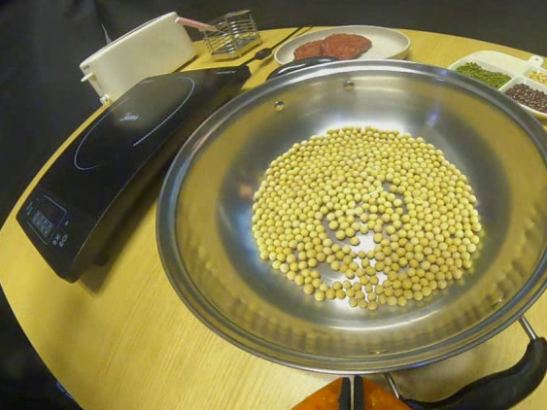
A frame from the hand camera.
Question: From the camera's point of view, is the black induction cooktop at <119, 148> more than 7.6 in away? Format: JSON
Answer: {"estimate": true}

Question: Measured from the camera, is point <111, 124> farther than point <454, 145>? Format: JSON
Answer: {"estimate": true}

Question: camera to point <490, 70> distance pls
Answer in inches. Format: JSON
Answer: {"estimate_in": 12.6}

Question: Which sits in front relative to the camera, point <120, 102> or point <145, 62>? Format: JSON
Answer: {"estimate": "point <120, 102>"}

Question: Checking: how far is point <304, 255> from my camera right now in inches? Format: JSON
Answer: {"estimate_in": 8.4}

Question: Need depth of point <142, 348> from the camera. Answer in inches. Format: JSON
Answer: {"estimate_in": 9.0}

